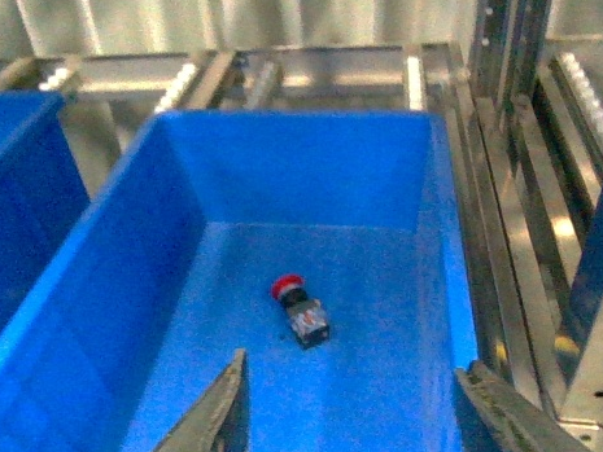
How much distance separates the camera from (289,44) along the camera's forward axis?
1014mm

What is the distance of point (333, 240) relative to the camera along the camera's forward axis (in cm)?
68.7

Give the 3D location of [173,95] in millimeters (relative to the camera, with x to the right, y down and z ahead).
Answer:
(-222, -226, 913)

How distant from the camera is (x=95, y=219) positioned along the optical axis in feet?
1.547

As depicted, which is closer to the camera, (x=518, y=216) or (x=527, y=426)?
(x=527, y=426)

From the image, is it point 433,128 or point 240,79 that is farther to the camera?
point 240,79

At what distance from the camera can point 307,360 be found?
0.530 metres

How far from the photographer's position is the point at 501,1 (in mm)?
896

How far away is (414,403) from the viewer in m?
0.475

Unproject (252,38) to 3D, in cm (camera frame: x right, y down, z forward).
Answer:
(-9.4, -35.9, 101.4)

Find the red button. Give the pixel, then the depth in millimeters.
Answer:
(300, 311), 554 millimeters

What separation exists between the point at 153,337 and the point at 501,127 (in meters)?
0.674

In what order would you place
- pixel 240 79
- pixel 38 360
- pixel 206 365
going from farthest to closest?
pixel 240 79, pixel 206 365, pixel 38 360

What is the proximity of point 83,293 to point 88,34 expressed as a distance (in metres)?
0.760

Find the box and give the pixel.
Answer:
(306, 178)

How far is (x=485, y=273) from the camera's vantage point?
1.981ft

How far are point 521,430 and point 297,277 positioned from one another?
51.9 centimetres

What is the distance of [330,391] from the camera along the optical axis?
49.8cm

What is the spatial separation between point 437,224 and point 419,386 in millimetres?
158
